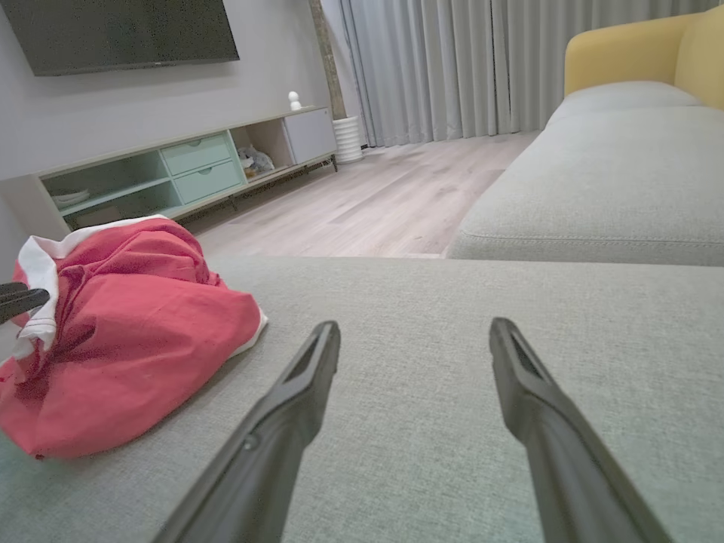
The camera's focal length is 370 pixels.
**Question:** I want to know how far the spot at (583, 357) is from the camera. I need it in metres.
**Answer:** 0.20 m

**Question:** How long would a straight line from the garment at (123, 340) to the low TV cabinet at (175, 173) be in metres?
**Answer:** 2.02 m

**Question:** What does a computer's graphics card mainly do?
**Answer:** Renders images for the display

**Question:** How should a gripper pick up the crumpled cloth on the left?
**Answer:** Pinch a raised fold and lift gently

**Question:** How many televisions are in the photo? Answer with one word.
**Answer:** One

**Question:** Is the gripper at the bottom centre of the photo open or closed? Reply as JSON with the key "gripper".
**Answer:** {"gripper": "open"}

